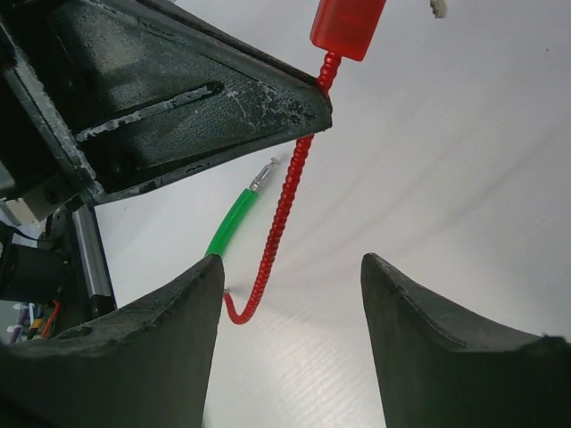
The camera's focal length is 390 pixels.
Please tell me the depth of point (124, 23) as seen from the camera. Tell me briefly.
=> Its depth is about 0.115 m.
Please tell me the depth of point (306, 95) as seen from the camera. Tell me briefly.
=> Its depth is about 0.120 m.
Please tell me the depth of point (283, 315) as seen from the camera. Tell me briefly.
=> Its depth is about 0.281 m.
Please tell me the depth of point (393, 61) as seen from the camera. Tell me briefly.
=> Its depth is about 0.292 m.
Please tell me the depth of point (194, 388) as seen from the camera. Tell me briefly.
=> Its depth is about 0.107 m.
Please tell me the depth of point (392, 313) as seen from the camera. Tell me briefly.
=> Its depth is about 0.099 m.
